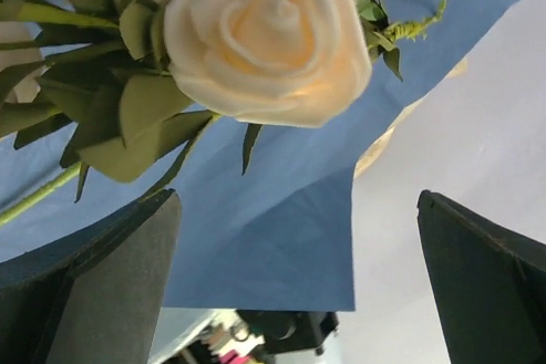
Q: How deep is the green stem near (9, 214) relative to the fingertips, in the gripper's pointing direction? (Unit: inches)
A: 0.7 inches
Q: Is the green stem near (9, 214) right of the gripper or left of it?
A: Left
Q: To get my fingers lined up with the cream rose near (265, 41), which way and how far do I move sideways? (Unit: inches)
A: Left: 0.2 inches
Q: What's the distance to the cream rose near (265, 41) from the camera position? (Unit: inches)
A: 3.6 inches
